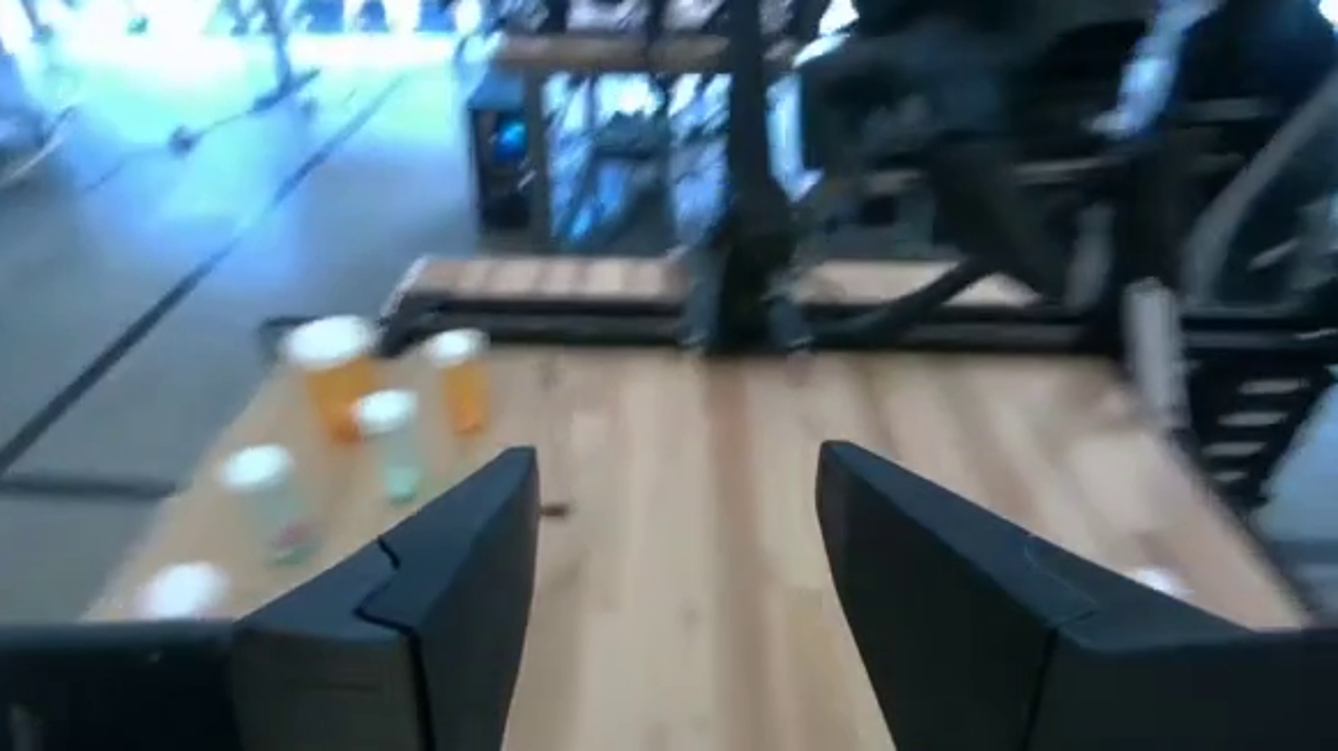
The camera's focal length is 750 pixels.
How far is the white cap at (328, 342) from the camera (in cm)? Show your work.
Physical size ≈ 5.0 cm
Edge pixels: (287, 354), (373, 329)
Size in the image = √((373 − 287)² + (354 − 329)²) = 90 px
Depth = focal length × physical size ÷ size in the image = 750 × 5.0 ÷ 90 = 41.7 cm
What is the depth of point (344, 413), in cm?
45.0
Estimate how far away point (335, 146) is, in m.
3.704
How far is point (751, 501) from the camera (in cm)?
61.2
